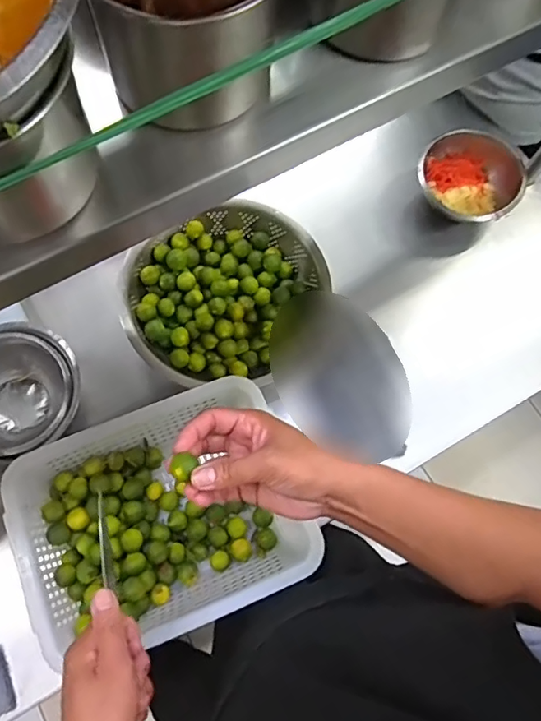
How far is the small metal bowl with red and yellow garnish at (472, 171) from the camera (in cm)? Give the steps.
Opposite edges: (417, 177), (527, 177)
Actual size ≈ 16.4 cm
Size in the image = 527 − 417 = 110 px
Focal length ≈ 520 px
Depth = focal length × actual size / size in the image = 520 × 16.4 / 110 = 77.5 cm
